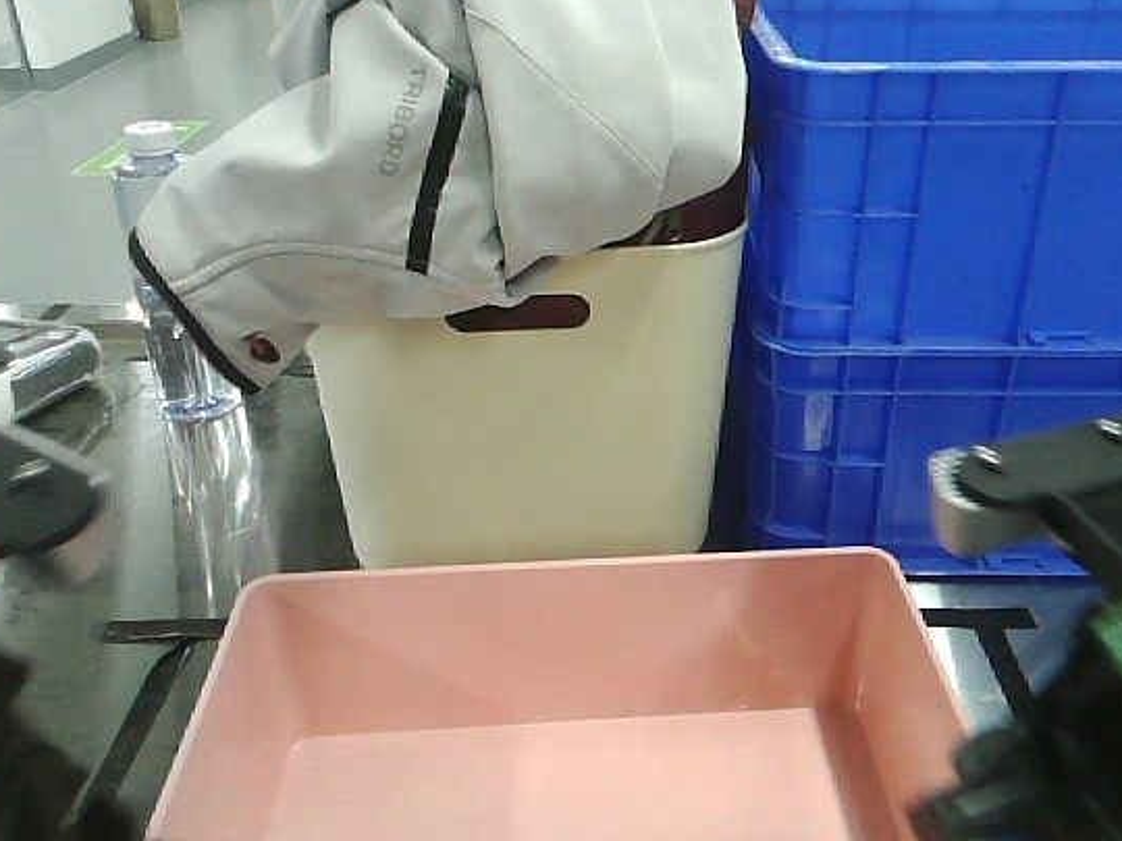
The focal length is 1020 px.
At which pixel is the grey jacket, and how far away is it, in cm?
(487, 65), 41.0 cm
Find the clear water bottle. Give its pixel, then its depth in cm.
(206, 439), 80.6 cm
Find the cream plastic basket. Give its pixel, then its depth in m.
(607, 435), 0.586 m
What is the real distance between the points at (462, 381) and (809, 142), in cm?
22.6
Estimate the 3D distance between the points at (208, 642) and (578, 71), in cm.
40.8
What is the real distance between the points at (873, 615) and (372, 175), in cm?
33.0
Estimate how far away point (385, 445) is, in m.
0.578
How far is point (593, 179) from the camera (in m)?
0.437
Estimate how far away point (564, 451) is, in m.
0.590
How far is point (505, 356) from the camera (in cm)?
55.8
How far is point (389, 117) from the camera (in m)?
0.412
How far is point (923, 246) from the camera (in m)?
0.551
